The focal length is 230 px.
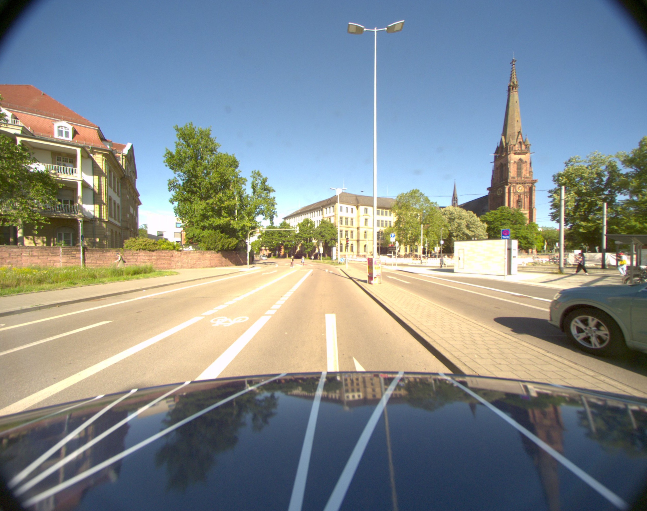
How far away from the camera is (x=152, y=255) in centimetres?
2400

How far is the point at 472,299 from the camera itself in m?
8.61

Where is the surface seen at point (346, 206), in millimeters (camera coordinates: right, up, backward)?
(7656, 17643, -78702)

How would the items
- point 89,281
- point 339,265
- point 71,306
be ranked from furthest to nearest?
point 339,265 > point 89,281 > point 71,306

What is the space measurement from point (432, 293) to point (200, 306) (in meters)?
9.36

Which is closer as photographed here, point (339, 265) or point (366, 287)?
point (366, 287)

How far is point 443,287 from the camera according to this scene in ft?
39.6

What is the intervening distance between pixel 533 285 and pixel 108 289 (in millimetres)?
22741

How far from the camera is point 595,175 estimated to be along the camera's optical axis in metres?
42.8

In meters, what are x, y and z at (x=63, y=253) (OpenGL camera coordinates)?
(-22.29, 0.38, -19.36)

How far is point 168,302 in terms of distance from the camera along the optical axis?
29.2 ft

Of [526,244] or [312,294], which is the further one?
[526,244]

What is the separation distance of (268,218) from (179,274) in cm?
1696

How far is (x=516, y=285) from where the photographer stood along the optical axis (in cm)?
1271

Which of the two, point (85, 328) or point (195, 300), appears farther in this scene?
point (195, 300)

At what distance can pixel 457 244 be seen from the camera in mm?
19894

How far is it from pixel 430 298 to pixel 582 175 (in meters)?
55.8

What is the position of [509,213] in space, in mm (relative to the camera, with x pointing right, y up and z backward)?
(62931, 15277, -77584)

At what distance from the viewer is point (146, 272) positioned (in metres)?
17.6

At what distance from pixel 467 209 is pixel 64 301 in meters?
78.7

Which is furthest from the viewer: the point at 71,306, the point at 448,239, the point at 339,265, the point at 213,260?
the point at 448,239

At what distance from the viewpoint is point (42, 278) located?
1134cm

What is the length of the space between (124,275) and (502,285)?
23949mm
